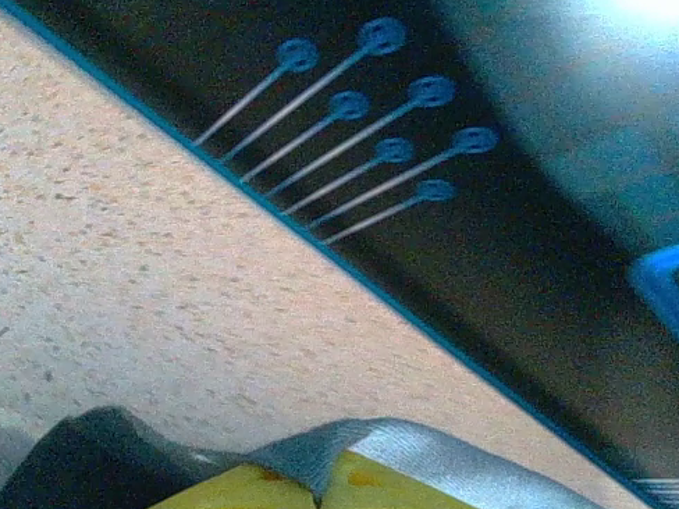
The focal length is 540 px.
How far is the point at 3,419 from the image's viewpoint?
0.207 m

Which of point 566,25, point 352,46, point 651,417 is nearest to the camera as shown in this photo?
point 566,25

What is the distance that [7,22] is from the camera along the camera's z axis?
0.256 meters

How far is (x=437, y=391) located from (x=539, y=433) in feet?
0.497

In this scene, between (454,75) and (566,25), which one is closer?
(566,25)

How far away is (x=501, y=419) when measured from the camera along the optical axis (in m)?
0.455

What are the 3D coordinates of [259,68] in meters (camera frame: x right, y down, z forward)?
(-0.041, -0.094, 0.278)

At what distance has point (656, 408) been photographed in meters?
0.474

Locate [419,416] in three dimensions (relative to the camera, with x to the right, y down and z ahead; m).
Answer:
(0.057, 0.116, 0.385)

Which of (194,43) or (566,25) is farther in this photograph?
(194,43)

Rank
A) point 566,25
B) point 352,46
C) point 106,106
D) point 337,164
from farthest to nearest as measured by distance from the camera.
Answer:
point 337,164, point 106,106, point 352,46, point 566,25

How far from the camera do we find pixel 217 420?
0.897 ft

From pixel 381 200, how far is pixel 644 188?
5.51 inches

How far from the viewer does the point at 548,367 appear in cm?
45.9

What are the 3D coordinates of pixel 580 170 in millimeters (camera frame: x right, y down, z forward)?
(124, -43, 287)

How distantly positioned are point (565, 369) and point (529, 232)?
0.588ft

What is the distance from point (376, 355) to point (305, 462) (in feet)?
0.964

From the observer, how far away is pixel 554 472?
49.4cm

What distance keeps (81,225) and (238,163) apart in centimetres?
10.9

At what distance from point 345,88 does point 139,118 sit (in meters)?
0.114

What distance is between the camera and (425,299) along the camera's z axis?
419mm

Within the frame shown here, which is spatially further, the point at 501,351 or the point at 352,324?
the point at 501,351

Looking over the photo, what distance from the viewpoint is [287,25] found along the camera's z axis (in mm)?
256
